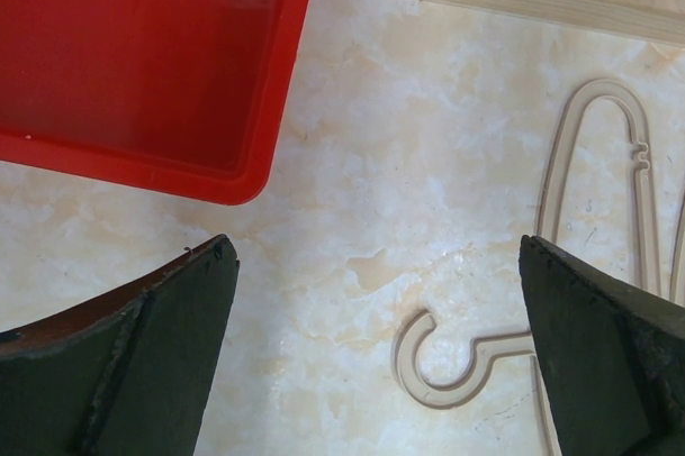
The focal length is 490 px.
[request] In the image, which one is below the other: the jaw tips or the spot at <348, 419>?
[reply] The spot at <348, 419>
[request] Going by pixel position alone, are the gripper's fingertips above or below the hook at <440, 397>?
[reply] Above
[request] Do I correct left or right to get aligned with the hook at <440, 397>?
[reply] Right
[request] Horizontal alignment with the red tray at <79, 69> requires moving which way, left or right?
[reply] Left
